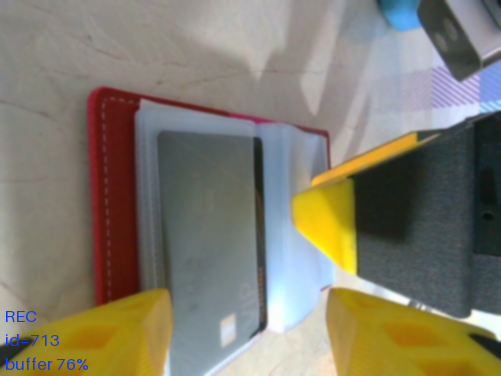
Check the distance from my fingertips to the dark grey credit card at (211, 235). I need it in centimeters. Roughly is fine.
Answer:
about 3 centimeters
